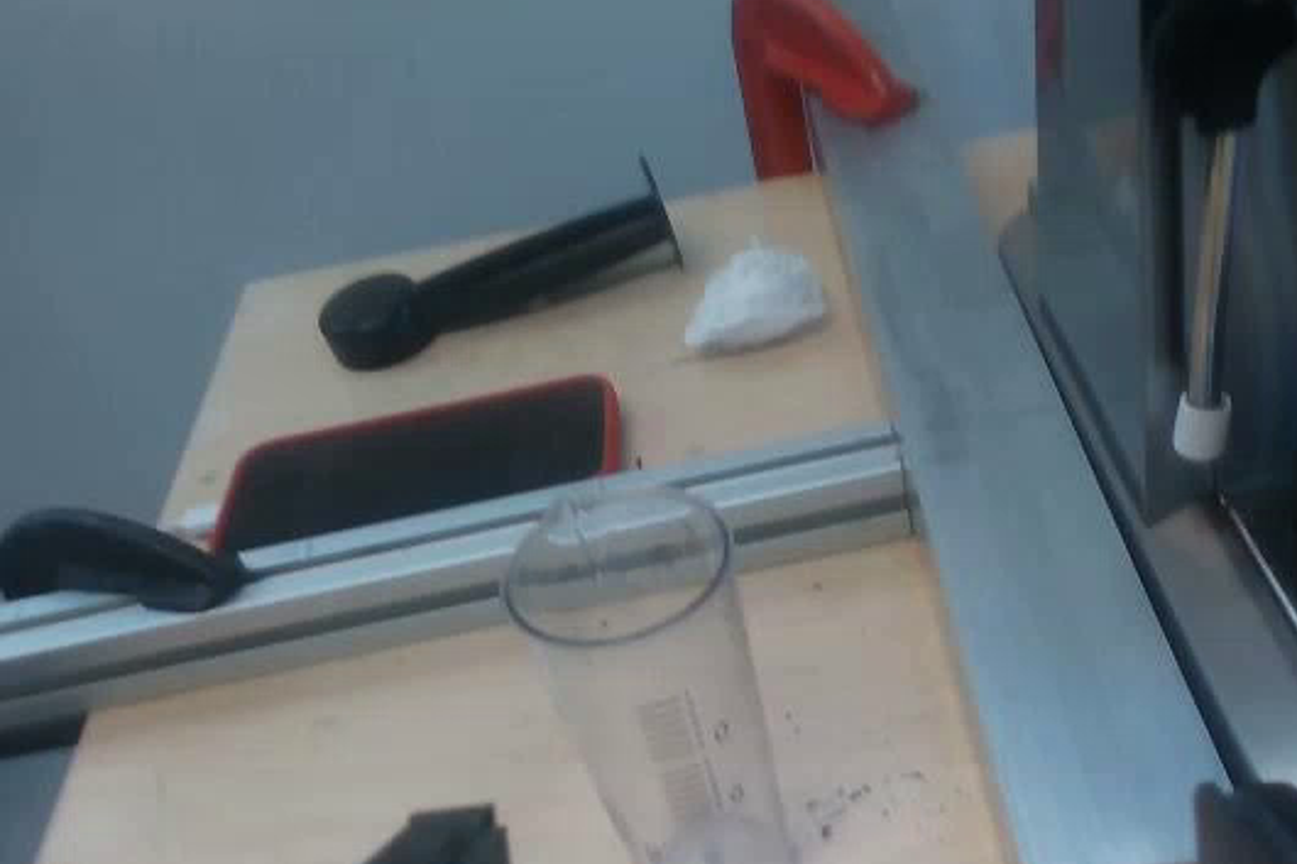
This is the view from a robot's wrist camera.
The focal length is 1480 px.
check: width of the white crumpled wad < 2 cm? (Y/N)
N.
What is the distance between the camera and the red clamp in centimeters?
65.4
